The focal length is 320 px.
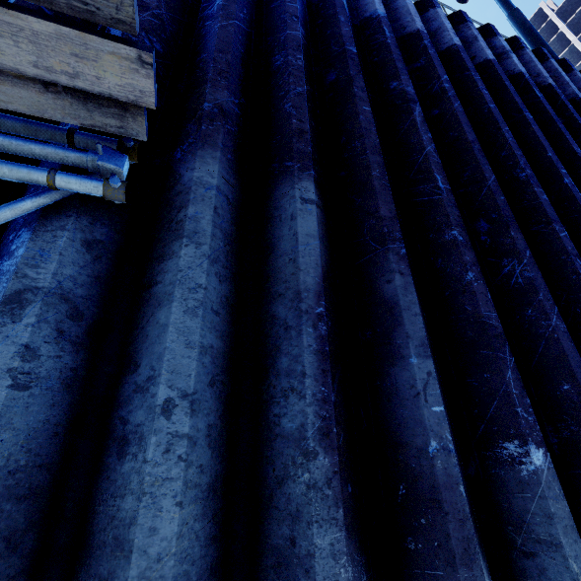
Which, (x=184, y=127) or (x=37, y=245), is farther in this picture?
(x=184, y=127)

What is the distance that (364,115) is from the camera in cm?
215

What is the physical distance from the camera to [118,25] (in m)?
0.85

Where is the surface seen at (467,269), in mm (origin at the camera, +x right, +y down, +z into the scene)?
(988, -119, 1756)

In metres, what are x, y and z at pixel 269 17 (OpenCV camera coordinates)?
(-0.17, -2.31, 2.60)

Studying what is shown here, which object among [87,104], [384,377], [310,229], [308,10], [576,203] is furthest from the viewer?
[308,10]

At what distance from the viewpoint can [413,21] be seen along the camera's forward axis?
338 centimetres

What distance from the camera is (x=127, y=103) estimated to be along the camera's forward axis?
1046 mm

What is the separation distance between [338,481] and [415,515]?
355 mm

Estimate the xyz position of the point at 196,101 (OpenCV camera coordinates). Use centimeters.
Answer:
(-53, -108, 176)

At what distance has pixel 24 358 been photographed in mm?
955

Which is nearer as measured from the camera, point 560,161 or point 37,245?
point 37,245

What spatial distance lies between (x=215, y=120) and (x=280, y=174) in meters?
0.44

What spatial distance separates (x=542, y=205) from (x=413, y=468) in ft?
7.46

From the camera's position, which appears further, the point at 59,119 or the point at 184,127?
the point at 184,127

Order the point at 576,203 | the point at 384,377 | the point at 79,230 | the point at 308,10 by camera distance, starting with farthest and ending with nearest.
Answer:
the point at 308,10
the point at 576,203
the point at 384,377
the point at 79,230

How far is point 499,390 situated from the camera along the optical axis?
1.48 meters

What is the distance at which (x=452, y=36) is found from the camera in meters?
3.52

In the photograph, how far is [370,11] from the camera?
321 centimetres

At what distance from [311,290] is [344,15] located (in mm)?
2968

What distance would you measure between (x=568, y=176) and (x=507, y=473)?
2754 millimetres

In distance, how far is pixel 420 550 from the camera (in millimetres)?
1116

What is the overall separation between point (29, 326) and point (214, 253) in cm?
66
